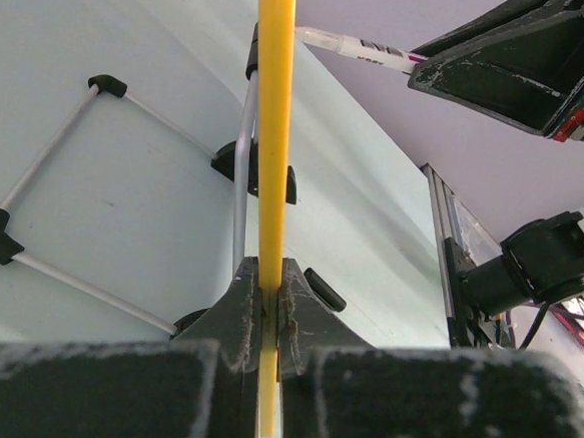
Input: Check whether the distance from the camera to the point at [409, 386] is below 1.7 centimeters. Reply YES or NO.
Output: NO.
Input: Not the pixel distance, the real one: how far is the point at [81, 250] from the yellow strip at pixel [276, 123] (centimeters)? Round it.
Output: 17 centimeters.
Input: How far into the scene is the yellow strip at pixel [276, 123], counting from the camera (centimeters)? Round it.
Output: 9 centimeters.
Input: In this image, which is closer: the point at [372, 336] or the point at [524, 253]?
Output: The point at [372, 336].
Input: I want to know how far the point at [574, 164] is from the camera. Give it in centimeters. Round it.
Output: 75 centimeters.
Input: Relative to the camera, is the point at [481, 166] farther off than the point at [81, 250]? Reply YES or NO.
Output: YES.
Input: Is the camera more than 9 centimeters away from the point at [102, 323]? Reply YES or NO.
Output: YES.
